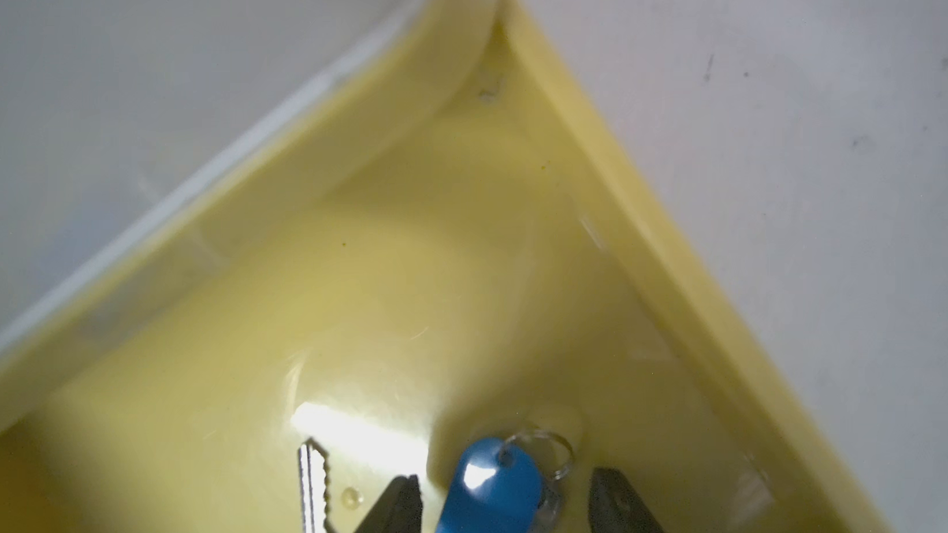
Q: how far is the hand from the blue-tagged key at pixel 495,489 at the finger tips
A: 3 millimeters
